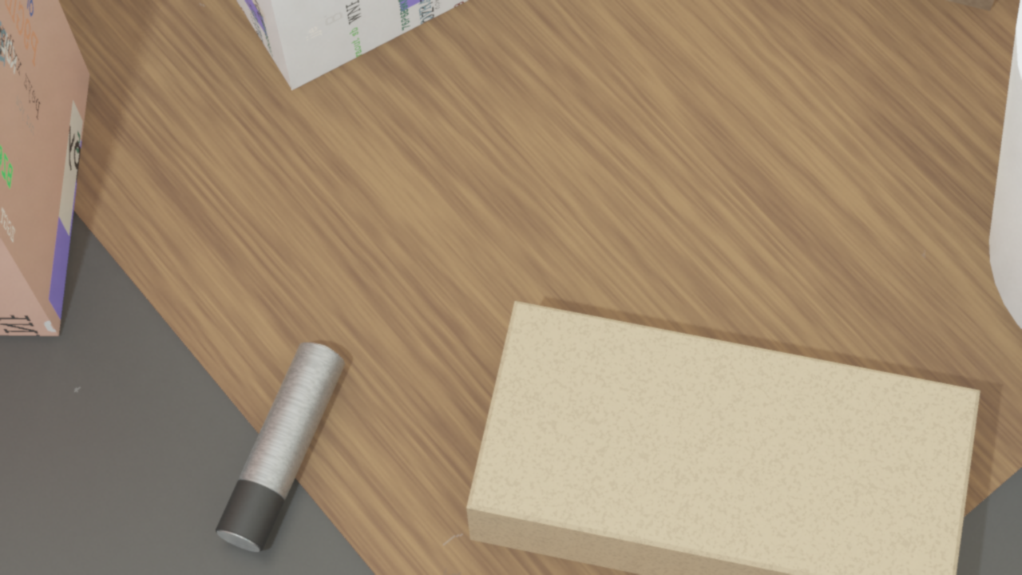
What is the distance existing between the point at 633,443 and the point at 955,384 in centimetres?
7.6

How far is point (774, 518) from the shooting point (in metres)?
0.389

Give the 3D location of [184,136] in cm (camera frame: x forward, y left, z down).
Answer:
(45.1, 7.3, -3.4)

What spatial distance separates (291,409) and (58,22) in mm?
98

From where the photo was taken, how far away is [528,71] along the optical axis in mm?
456

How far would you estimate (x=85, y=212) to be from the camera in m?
0.444

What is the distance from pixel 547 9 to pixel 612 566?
0.437 ft

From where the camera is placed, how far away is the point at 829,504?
390 millimetres

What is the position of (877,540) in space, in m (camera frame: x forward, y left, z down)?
(0.387, -0.071, 0.049)

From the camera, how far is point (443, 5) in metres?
0.459

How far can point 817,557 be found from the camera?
38.6cm

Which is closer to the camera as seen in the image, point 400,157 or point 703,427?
point 703,427

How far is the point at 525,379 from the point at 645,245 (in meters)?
0.053

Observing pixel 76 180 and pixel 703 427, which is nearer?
pixel 703 427

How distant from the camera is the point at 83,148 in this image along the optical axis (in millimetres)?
450

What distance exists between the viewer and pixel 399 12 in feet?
1.481

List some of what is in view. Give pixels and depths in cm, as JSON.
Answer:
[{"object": "battery", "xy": [280, 447], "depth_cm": 41.1}]
